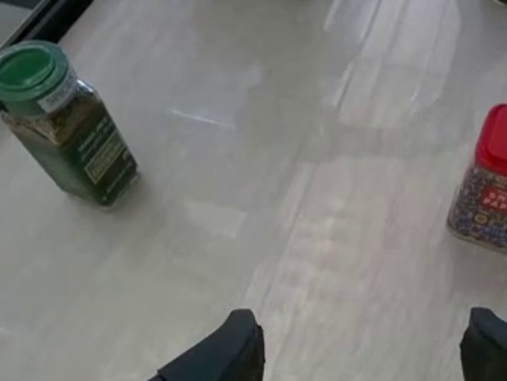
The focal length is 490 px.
The true width of the green-lidded jar seen at 56,117 is 56 mm.
The picture puts the green-lidded jar seen at 56,117 at a depth of 286 mm.
